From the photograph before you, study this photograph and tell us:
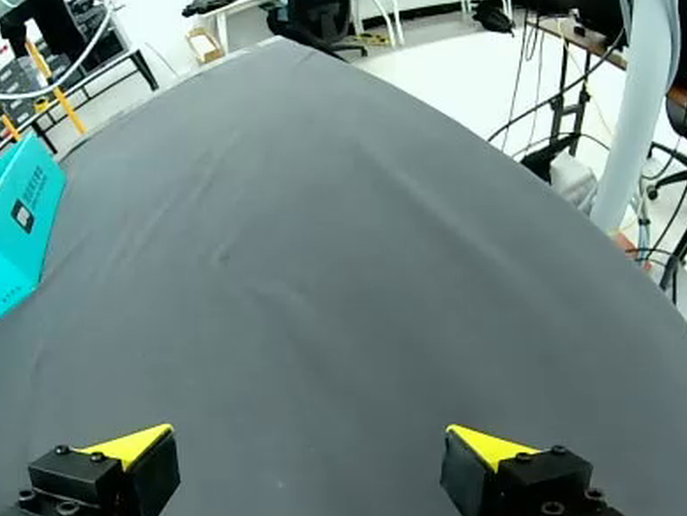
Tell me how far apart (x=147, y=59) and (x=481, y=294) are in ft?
10.811

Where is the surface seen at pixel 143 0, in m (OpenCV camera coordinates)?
(-1.521, -2.135, 2.157)

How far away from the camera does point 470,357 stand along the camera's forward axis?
0.276 metres

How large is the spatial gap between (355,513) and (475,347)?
6.19 inches

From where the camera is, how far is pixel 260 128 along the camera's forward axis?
581 mm

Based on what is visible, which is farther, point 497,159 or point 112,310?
point 497,159

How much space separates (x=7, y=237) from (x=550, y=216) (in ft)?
2.454

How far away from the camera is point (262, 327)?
330mm

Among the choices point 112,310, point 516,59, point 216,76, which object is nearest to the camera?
point 112,310

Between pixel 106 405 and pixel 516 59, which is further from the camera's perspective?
pixel 516 59

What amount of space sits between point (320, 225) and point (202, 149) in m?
0.315

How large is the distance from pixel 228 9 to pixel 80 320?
2556 mm

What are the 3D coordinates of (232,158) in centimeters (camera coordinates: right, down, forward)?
(-16.6, -15.4, 53.5)

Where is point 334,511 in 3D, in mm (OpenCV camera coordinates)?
(-3, 176, 218)

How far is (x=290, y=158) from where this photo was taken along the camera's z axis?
0.500 metres

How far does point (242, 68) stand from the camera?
837mm

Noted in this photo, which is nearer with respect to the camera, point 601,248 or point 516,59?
point 601,248

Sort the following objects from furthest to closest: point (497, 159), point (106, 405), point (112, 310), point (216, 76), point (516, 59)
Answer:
point (516, 59), point (216, 76), point (497, 159), point (112, 310), point (106, 405)

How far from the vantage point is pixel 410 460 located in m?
0.234

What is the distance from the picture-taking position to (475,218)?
36.8 centimetres

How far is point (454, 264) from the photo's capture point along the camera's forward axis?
1.103ft

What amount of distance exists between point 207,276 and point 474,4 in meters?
4.497

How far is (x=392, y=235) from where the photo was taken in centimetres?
37.2
